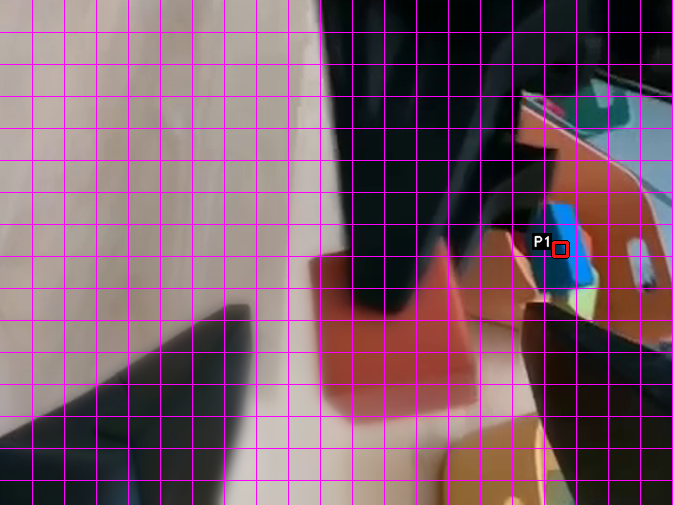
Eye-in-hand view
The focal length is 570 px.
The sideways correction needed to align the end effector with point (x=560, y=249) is 6 in to the right.
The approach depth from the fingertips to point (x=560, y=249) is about 11 in.
